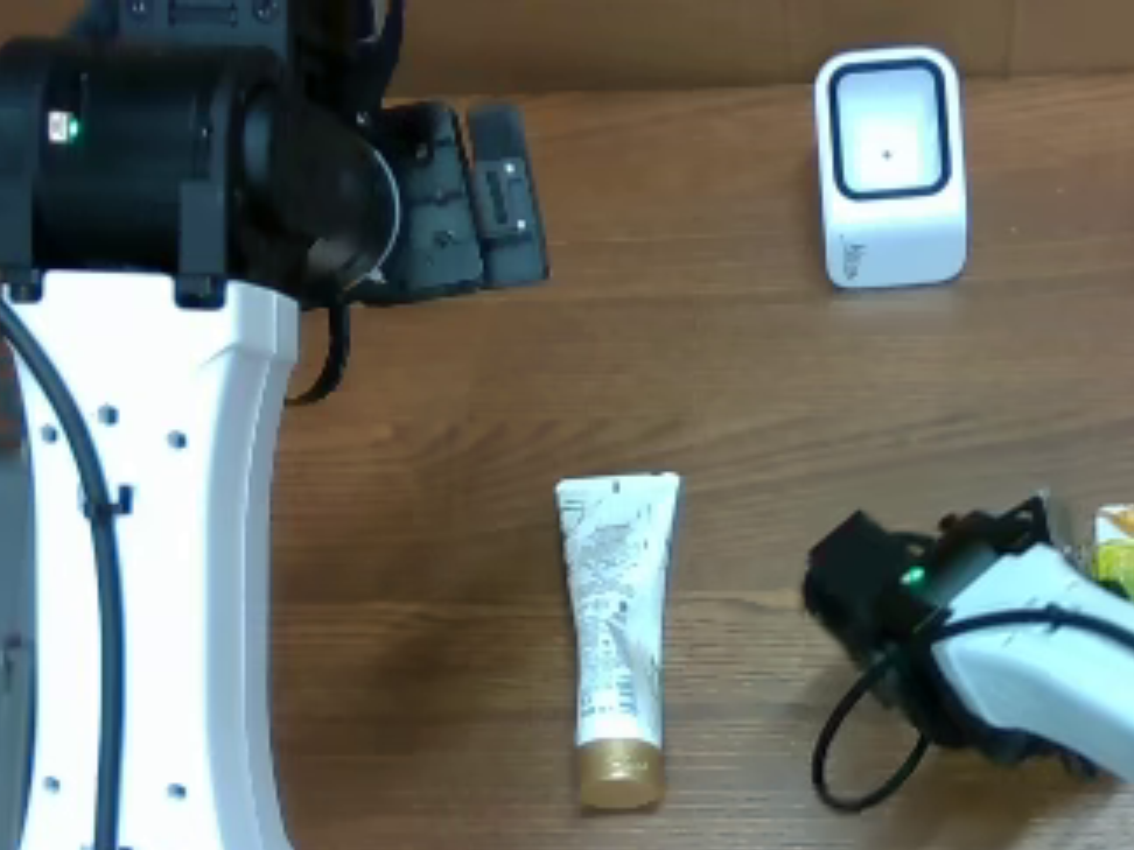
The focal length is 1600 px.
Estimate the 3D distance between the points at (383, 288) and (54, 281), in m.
0.188
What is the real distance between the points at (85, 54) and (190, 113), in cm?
3.6
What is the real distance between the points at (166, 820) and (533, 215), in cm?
28.6
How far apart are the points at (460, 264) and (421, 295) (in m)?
0.020
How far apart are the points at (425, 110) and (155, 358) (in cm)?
21.1
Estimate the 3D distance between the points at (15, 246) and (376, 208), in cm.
14.5
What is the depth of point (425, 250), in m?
0.588
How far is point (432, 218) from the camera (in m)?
0.586
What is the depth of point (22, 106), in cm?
40.6
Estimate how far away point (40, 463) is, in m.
0.417
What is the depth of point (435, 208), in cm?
58.6
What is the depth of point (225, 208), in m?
0.404
